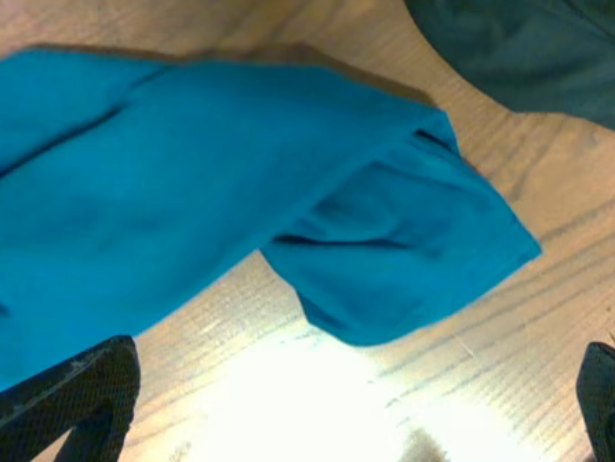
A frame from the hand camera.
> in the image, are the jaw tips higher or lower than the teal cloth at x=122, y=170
lower
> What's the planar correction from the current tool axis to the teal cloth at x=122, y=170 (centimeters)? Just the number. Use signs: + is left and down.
[15, 2]
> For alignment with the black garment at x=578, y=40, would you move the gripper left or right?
right
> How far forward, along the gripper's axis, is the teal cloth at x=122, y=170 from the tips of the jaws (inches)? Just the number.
7
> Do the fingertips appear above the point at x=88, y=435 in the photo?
yes
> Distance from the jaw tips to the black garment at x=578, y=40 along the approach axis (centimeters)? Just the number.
27
